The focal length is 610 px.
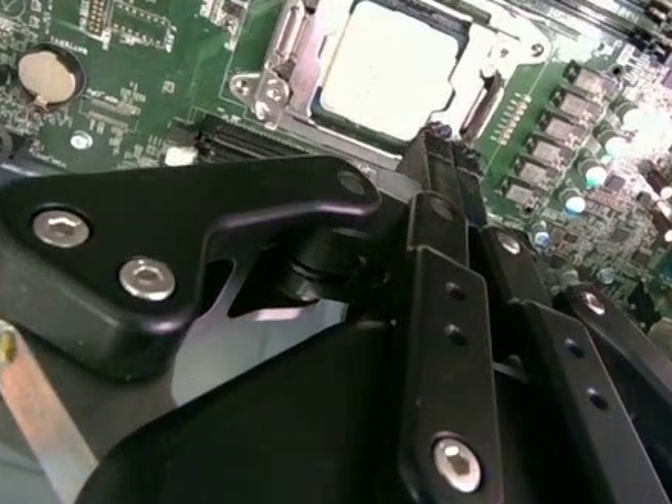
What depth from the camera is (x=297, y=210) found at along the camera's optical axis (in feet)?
0.325

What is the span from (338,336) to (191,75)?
0.170 m

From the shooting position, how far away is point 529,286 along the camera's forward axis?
0.108m

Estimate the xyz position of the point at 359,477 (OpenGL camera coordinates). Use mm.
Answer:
(3, -24, -66)

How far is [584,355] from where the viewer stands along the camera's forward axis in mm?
90

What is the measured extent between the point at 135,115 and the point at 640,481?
21.7cm

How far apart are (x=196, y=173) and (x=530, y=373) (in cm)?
5.9

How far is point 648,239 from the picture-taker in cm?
25.3

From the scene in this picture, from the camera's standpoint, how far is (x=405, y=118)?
0.220 meters

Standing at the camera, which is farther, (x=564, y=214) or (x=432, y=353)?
(x=564, y=214)

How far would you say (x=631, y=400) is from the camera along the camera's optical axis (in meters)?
0.099

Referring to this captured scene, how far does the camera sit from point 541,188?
24.2 cm

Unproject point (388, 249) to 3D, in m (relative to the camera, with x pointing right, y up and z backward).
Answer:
(0.010, 0.000, -0.111)

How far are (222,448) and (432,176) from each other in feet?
0.287

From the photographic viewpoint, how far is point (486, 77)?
0.704 ft

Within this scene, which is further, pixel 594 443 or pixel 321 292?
pixel 321 292

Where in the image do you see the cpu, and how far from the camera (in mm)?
(390, 74), 210 mm

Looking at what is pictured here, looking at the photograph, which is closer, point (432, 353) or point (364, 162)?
point (432, 353)
